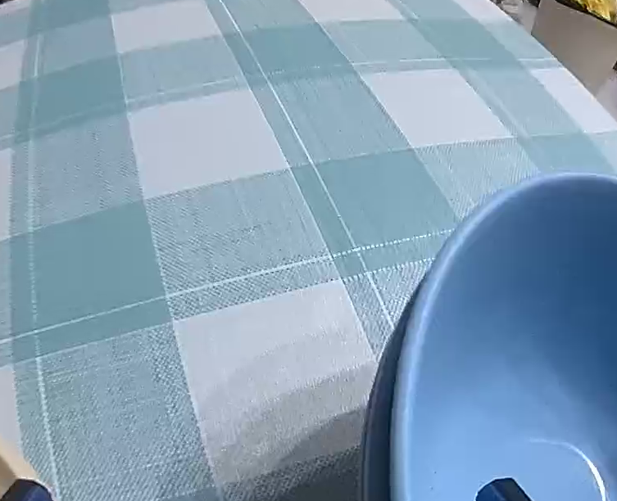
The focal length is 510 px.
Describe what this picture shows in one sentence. Blue bowls sit on a table covered with a teal and white checked cloth, with part of a pot holding something yellow at the top right.
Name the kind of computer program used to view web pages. A web browser
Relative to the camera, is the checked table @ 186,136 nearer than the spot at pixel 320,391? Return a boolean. False
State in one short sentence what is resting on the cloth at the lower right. Stacked blue bowls are resting on the cloth.
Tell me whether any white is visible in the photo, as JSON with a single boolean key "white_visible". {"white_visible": true}
